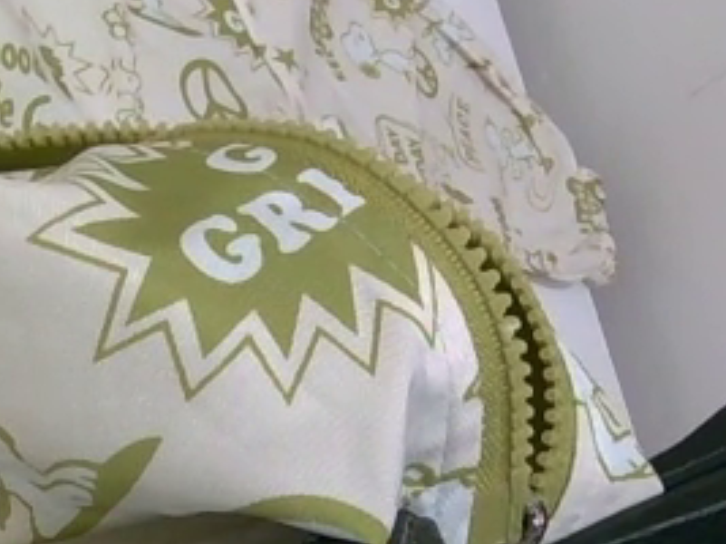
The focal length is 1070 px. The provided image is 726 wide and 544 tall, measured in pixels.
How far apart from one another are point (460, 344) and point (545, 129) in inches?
22.99

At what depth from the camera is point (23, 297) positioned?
0.396ft

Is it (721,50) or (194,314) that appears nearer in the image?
(194,314)

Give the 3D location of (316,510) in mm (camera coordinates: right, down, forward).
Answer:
(-5, 27, 118)

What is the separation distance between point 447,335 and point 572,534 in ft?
0.181

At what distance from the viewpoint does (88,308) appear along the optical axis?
119 millimetres

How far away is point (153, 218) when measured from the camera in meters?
0.127

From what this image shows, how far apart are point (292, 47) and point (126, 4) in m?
0.097

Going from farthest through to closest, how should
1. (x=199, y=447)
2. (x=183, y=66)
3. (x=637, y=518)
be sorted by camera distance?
(x=183, y=66) > (x=637, y=518) > (x=199, y=447)

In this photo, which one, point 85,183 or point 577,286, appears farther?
point 577,286

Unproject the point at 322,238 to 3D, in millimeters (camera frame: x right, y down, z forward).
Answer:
(-5, -4, 133)

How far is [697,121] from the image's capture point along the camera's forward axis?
2.386 ft

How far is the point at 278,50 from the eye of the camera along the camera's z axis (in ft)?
1.572

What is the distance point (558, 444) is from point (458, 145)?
475mm

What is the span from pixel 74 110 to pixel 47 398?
0.265m

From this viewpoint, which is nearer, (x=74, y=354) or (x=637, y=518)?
(x=74, y=354)

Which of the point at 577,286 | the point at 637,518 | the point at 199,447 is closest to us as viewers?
the point at 199,447

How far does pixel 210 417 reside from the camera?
11.7 cm

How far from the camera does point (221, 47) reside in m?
0.453

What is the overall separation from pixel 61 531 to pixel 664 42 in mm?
695

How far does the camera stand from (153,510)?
0.391ft

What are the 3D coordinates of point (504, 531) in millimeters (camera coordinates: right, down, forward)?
(21, 39, 157)

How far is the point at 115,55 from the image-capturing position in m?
0.400
